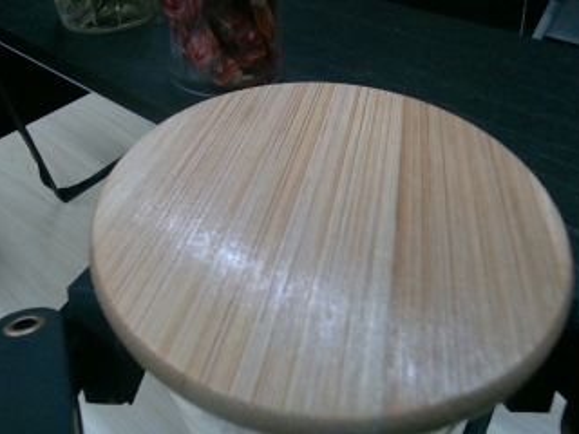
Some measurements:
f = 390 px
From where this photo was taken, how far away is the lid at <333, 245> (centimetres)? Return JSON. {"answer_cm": 7.2}
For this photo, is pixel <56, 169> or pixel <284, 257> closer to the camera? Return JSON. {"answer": "pixel <284, 257>"}
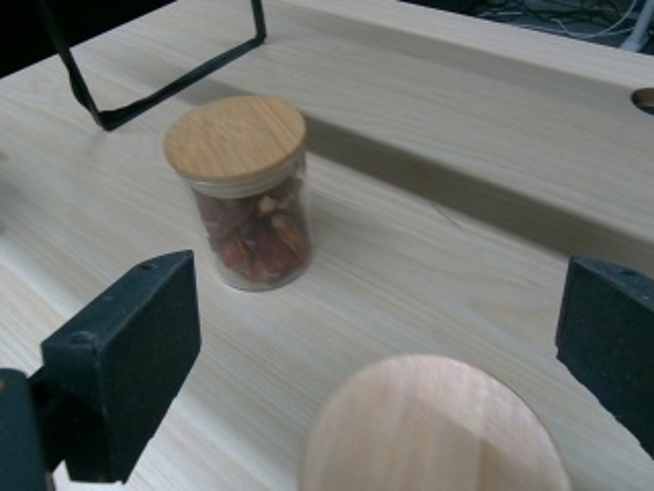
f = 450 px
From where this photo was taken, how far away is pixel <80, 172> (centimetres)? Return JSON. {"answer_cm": 34.2}
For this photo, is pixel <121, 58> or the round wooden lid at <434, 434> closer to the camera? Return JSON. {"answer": "round wooden lid at <434, 434>"}
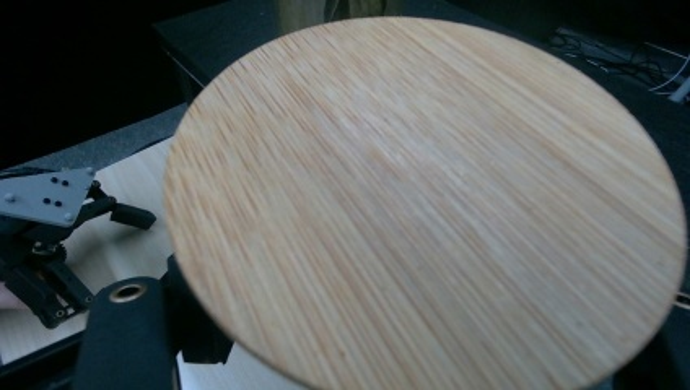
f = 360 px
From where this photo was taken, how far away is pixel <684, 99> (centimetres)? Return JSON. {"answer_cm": 152.9}
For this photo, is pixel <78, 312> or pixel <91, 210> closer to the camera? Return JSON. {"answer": "pixel <78, 312>"}
